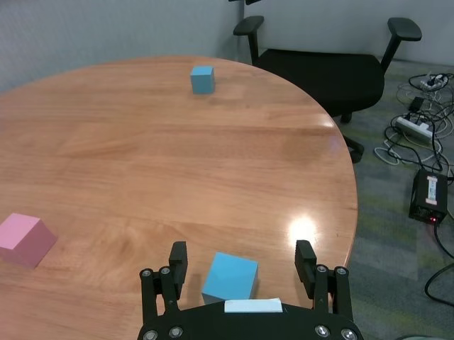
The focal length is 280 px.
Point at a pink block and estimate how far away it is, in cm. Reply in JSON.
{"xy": [25, 239], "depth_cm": 21.6}
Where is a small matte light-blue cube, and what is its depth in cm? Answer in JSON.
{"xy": [230, 280], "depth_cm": 17.6}
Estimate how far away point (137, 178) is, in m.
0.296
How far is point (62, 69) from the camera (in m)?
0.586
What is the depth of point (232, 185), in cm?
27.8
